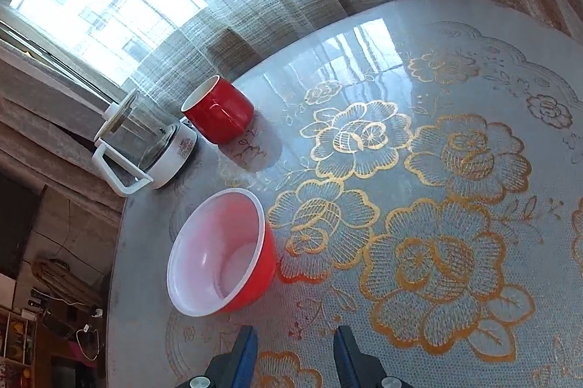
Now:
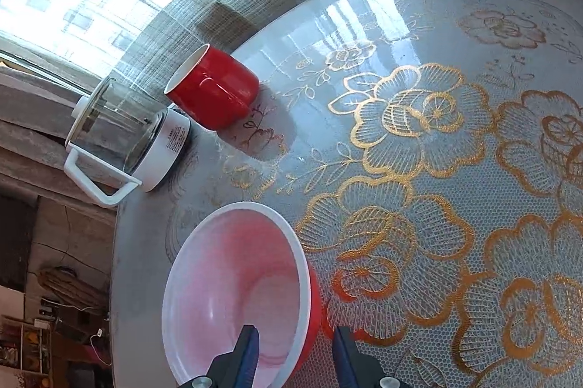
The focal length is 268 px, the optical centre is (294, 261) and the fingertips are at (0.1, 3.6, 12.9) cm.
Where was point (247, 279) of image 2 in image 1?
[230, 246]
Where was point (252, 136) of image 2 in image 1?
[244, 150]
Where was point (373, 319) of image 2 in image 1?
[309, 267]
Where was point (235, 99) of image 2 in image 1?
[234, 121]
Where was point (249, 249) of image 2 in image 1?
[233, 224]
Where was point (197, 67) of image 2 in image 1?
[209, 94]
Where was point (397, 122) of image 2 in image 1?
[342, 143]
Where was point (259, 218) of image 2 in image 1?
[243, 199]
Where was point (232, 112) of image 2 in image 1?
[231, 131]
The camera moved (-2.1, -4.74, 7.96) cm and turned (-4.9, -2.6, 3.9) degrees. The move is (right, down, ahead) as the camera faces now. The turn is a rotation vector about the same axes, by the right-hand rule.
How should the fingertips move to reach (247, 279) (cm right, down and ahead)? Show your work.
In image 1: (230, 246)
Lens distortion: small
With the camera's turn undone = (230, 246) rotated by (4.9, 2.6, -3.9) degrees = (241, 227)
Disparity in y = 227 - 279 = -52 px
Pixels from centre = 227 - 261 = -34 px
Depth = (focal length × move down - pixels from centre × move ahead) / disparity = (268 × (-4.74) - (-34) × 7.96) / (-52) = (-1270.32 - (-270.64)) / (-52) = -999.68 / (-52) = 19.2 cm
Right of the camera = (x - centre x) × depth / focal length = (247 - 294) × 19.2 / 268 = -3.4 cm
Down from the camera = (y - centre y) × depth / focal length = (279 - 261) × 19.2 / 268 = 1.3 cm
From the fingertips = (right, down, depth) - fingertips = (-3.4, 1.3, 19.2) - (0.1, 3.6, 12.9) = (-3.5, -2.3, 6.3) cm
Would the fingertips close on that exact spot? no
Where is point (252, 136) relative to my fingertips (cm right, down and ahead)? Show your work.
In image 1: (244, 150)
Lens distortion: too large to triangulate
Depth ≈ 25.1 cm
Right of the camera ≈ -4.3 cm
Down from the camera ≈ -12.8 cm
From the fingertips = (right, down, depth) - fingertips = (-4.3, -12.8, 25.1) - (0.1, 3.6, 12.9) = (-4.4, -16.4, 12.2) cm
Would the fingertips close on that exact spot? no
